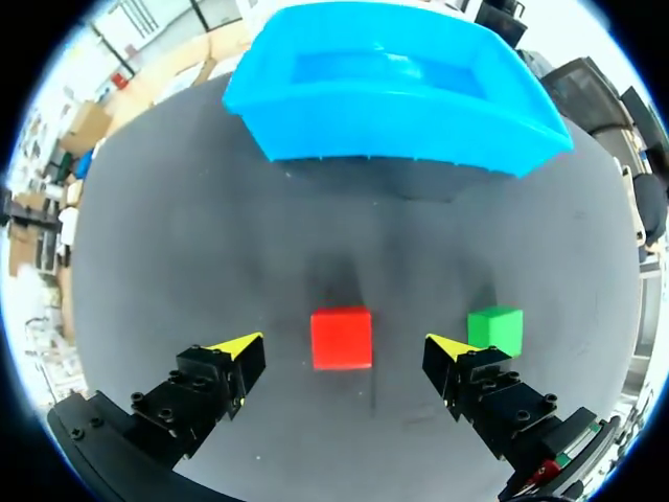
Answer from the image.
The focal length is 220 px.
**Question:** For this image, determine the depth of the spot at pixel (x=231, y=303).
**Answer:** It's roughly 5.3 in from the lens.

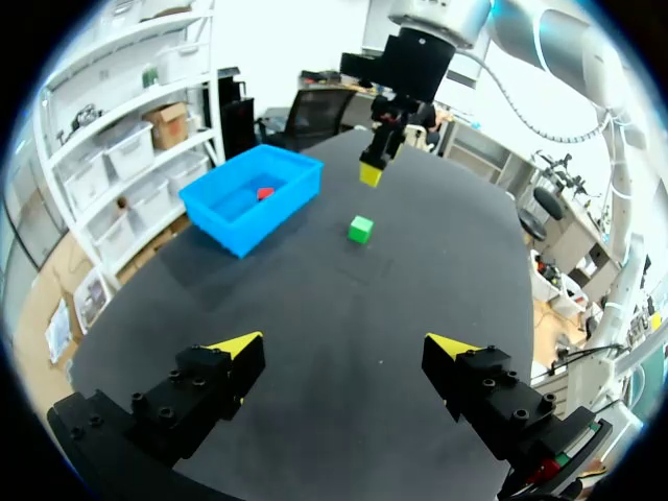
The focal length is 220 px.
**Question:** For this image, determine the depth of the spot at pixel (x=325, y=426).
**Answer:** It's roughly 7.3 in from the lens.

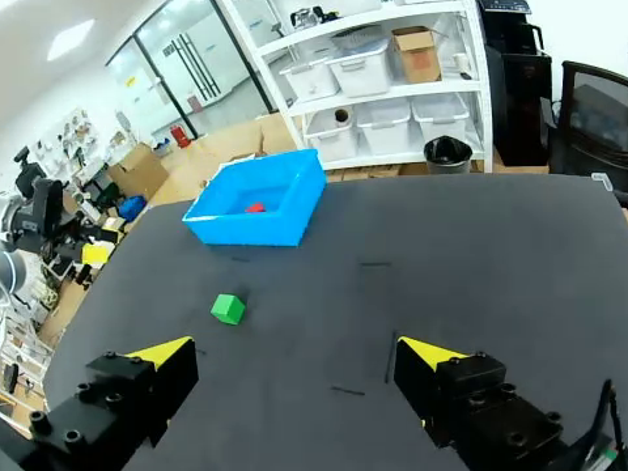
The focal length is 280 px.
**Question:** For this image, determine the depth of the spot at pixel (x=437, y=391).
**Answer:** It's roughly 2.8 in from the lens.

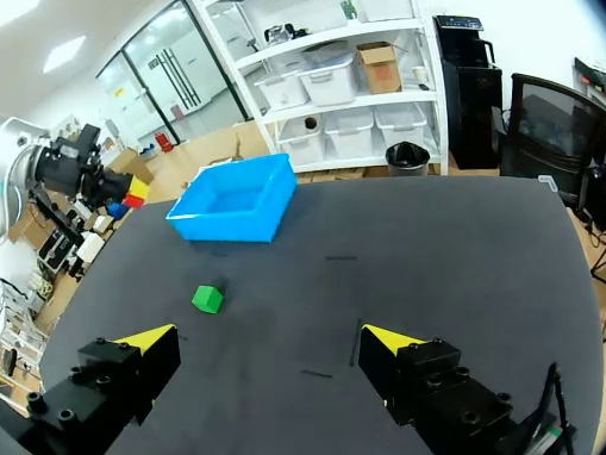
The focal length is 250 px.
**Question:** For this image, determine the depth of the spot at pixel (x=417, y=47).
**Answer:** It's roughly 48.2 in from the lens.

